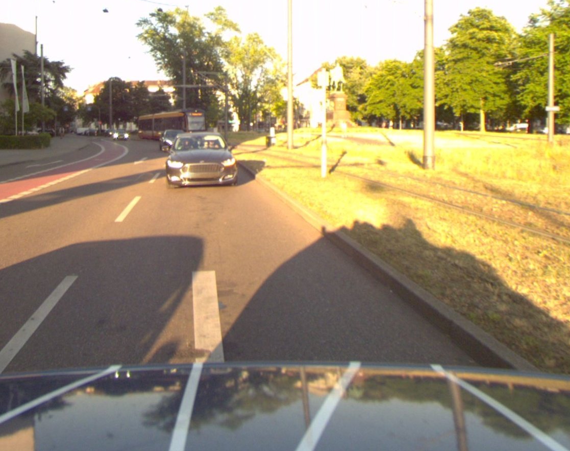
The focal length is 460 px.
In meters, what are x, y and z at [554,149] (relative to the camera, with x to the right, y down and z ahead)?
(12.85, -4.00, 25.45)

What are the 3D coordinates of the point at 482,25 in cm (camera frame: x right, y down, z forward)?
(2374, -2468, 5880)

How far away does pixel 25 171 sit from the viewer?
18.3m

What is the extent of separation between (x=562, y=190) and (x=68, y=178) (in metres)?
14.5

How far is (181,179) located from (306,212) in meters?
3.85

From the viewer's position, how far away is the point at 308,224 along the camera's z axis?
7628 mm

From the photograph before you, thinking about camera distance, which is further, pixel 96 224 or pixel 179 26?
pixel 179 26

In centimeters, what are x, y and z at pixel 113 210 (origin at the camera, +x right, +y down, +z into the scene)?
(-362, -27, 933)

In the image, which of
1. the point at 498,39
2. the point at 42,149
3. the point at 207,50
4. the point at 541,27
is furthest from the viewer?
the point at 207,50

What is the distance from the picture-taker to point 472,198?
11.7 m

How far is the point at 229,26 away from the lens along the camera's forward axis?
6666cm

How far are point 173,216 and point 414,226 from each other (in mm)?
4180

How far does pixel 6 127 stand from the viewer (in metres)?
38.5

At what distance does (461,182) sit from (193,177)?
792 cm

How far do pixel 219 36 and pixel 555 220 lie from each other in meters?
62.5

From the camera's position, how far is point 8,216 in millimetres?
8620

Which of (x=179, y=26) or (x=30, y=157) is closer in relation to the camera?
(x=30, y=157)

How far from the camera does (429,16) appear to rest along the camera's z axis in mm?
15819

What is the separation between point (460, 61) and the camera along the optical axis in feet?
202

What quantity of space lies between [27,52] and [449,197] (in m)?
59.3

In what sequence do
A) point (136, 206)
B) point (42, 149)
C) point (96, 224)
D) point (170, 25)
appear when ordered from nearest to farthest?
point (96, 224) < point (136, 206) < point (42, 149) < point (170, 25)

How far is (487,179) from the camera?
1537 cm

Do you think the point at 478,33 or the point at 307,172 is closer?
the point at 307,172
